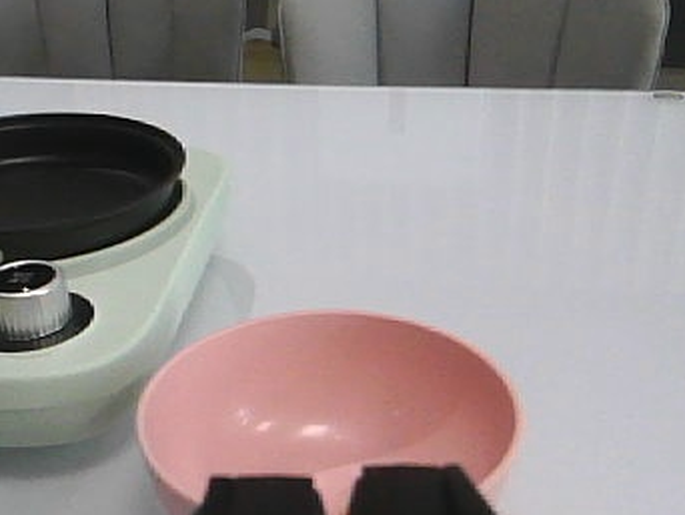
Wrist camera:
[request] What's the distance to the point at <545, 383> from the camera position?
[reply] 45.8 centimetres or so.
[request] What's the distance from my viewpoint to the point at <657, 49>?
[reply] I'd estimate 117.0 centimetres.
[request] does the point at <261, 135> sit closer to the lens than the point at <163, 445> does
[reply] No
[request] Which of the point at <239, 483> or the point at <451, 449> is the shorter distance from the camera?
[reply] The point at <239, 483> is in front.
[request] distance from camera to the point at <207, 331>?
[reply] The depth is 49.9 centimetres.
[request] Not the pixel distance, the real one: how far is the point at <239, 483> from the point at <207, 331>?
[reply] The distance is about 39.7 centimetres.
